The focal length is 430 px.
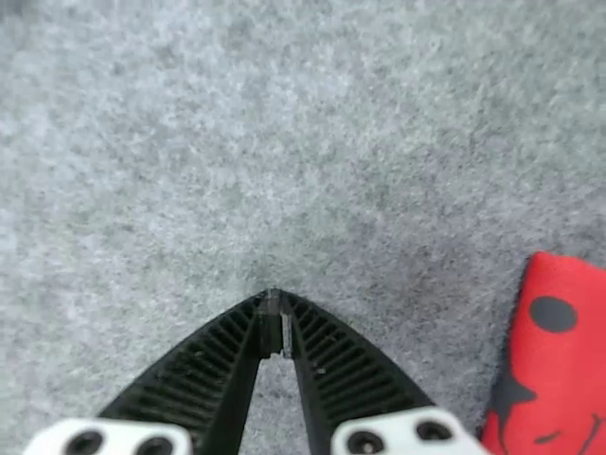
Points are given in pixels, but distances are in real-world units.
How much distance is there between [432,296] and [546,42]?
7.8cm

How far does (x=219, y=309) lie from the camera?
0.445ft

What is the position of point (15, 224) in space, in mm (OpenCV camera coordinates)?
(-82, 0, 128)

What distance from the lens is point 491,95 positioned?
119 mm

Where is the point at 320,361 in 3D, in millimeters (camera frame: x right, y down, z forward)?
(6, 30, 95)

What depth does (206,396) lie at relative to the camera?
0.282 ft

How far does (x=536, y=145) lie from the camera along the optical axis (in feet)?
0.408

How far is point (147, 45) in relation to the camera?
11.4 cm

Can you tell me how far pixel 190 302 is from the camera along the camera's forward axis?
0.135 meters

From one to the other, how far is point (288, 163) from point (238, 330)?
1.89 inches

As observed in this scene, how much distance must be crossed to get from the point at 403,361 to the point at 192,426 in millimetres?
86

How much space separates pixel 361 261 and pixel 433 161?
0.036 metres

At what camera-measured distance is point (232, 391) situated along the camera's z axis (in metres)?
0.093

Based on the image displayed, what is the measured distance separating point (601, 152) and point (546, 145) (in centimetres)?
1.7

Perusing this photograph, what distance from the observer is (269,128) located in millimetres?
120

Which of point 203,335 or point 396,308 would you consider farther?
point 396,308

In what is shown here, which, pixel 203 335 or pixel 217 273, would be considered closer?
pixel 203 335

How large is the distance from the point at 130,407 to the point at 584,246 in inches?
5.31

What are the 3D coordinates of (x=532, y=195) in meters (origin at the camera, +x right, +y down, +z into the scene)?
(0.071, -0.009, 0.129)

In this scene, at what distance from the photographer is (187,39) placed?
11.3cm
